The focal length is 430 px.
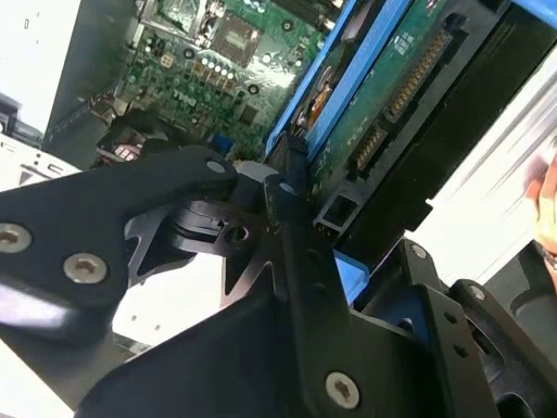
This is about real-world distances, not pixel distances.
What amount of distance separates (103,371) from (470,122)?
9.8 cm

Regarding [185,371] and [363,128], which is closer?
[185,371]

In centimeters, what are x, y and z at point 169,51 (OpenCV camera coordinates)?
(-11.1, -16.2, 44.6)

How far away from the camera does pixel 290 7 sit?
0.406 m

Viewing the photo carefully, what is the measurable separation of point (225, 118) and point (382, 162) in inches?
15.23

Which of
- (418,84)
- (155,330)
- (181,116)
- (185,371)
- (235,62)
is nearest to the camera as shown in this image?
(185,371)

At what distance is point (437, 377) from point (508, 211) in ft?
1.754

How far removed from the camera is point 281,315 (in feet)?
0.249

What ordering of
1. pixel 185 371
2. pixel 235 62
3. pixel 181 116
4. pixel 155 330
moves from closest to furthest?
pixel 185 371 < pixel 235 62 < pixel 181 116 < pixel 155 330

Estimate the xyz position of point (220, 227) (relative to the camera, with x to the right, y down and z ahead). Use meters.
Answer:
(-0.014, 0.005, 0.107)

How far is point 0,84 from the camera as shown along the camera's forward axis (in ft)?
1.089

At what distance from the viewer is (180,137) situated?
431 mm

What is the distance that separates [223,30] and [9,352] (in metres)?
0.417

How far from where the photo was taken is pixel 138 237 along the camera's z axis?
0.095m

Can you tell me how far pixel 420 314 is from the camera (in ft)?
0.306

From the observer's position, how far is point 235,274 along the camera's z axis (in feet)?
0.354

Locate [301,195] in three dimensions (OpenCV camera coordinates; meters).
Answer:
(0.006, -0.004, 0.120)

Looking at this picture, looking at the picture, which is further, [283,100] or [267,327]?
[283,100]

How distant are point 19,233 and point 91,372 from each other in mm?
24

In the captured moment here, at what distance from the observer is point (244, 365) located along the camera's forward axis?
0.224ft

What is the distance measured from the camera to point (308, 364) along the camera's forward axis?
64mm

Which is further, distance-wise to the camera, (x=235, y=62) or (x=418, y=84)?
(x=235, y=62)
